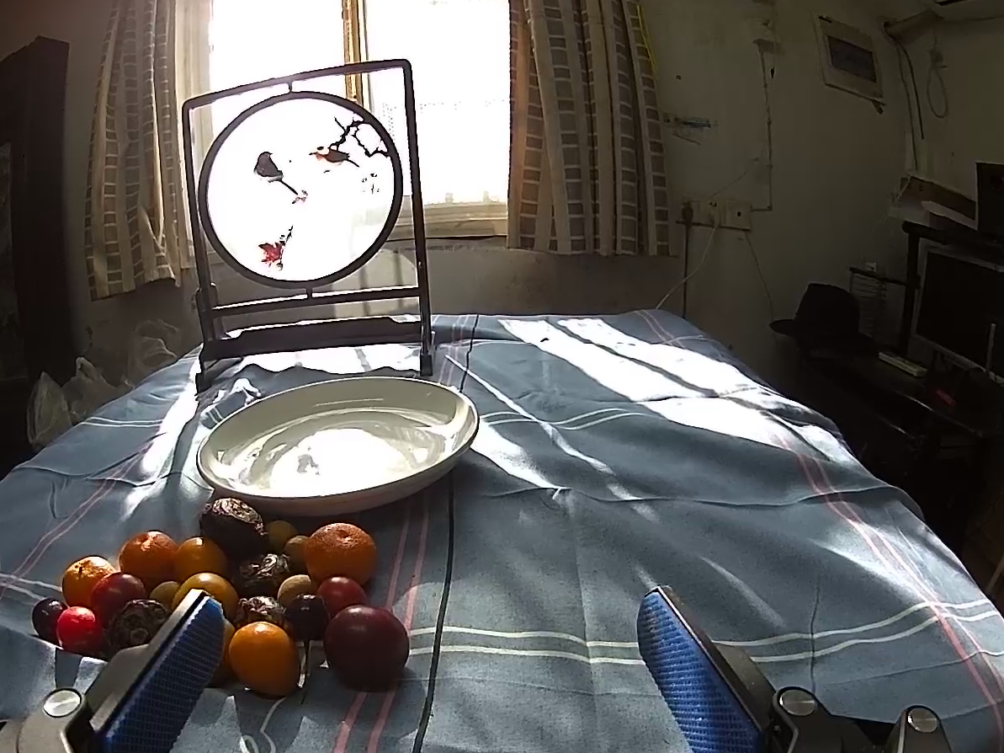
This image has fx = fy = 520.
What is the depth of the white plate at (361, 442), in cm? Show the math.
Actual span ≈ 25.1 cm
Edges: (201, 468), (478, 424)
Span in the image = √((478 − 201)² + (468 − 424)²) = 280 px
Depth = focal length × actual span ÷ span in the image = 520 × 25.1 ÷ 280 = 46.6 cm
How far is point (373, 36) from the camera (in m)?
1.16
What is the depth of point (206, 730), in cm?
20.0
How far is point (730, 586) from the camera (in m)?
0.27
